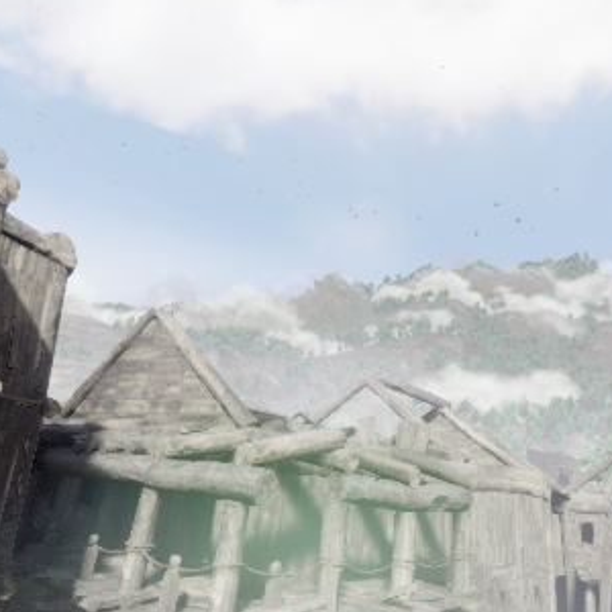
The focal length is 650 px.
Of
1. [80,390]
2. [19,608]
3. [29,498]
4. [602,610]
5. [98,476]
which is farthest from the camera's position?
[602,610]

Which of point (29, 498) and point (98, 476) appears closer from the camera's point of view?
point (98, 476)

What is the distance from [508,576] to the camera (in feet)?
67.8

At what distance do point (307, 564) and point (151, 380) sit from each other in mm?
6219

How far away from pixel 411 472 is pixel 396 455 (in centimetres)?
299

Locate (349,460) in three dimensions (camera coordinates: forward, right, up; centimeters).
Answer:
(1240, 87, -294)

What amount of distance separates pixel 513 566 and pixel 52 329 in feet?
54.4

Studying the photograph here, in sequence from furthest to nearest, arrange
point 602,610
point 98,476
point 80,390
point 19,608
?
1. point 602,610
2. point 80,390
3. point 19,608
4. point 98,476

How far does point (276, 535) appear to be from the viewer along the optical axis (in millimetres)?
13771

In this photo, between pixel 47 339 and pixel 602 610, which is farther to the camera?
pixel 602 610

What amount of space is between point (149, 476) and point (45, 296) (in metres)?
3.71

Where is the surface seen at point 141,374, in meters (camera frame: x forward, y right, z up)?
(17.70, -4.31, -1.84)

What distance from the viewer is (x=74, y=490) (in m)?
17.7

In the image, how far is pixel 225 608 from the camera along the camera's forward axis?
32.8ft

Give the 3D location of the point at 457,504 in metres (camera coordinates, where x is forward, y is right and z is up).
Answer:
(14.77, 3.52, -4.57)

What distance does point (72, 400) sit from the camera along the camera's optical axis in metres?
19.7

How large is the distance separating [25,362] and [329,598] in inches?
260

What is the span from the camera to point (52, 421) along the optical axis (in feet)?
64.2

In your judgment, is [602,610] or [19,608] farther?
[602,610]

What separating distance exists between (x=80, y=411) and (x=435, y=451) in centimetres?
1041

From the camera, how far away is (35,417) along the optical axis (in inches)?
446

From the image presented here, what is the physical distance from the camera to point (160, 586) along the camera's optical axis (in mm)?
12018

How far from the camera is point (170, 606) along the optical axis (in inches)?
422
